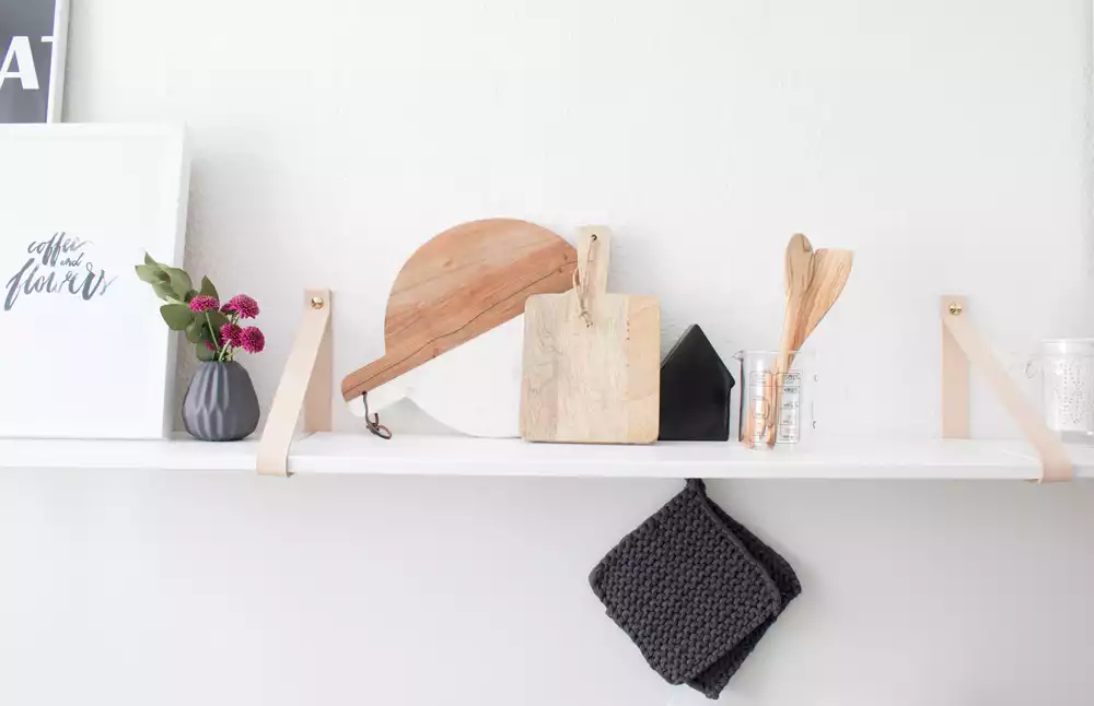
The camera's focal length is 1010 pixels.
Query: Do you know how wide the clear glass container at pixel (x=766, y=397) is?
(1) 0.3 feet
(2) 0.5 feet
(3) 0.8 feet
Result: 1
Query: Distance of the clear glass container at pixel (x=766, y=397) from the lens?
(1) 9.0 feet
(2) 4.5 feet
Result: 2
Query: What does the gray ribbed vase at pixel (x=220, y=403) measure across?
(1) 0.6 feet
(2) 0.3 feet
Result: 2
